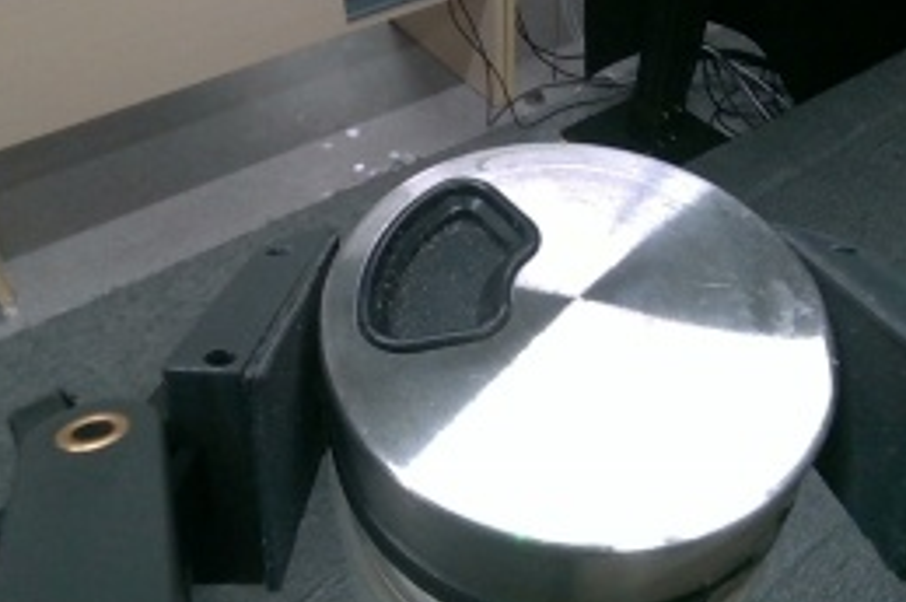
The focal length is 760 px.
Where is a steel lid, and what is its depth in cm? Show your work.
Position in the image: (582, 372)
Edge pixels: (330, 390), (830, 390)
Size in the image = 830 − 330 = 500 px
Physical size ≈ 5.5 cm
Depth = focal length × physical size / size in the image = 760 × 5.5 / 500 = 8.4 cm
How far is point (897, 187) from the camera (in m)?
0.609
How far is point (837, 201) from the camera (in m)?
0.599
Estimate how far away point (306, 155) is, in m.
1.780
